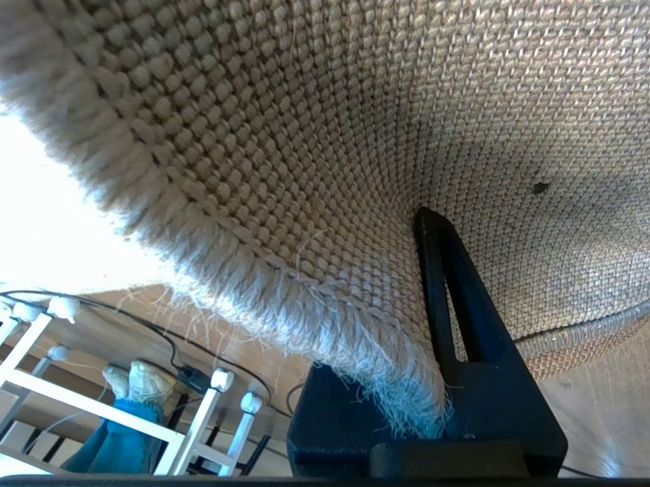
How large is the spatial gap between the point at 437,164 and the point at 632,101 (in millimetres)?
53

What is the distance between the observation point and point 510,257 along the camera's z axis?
0.498ft

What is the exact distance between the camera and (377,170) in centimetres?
11.7

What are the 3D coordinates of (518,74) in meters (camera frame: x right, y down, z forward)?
(0.050, -0.043, 0.109)

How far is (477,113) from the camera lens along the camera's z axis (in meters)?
0.116

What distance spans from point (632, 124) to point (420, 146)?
5.9cm

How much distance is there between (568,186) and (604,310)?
67 millimetres

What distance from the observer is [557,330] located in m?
0.169

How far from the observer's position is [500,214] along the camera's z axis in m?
0.140

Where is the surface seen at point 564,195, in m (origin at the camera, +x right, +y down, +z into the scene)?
(0.075, -0.015, 0.132)

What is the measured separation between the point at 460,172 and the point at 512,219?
28mm

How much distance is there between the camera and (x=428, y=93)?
4.41 inches

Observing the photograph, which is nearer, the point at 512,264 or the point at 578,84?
the point at 578,84

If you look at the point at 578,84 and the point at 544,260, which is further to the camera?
the point at 544,260

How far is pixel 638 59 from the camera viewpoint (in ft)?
0.340

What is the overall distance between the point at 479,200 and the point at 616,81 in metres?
0.048

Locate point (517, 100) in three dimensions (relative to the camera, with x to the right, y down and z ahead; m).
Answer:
(0.051, -0.038, 0.113)

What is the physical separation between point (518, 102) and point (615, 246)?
2.80 inches

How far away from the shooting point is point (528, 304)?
16.5 centimetres

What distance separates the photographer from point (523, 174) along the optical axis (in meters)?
0.128
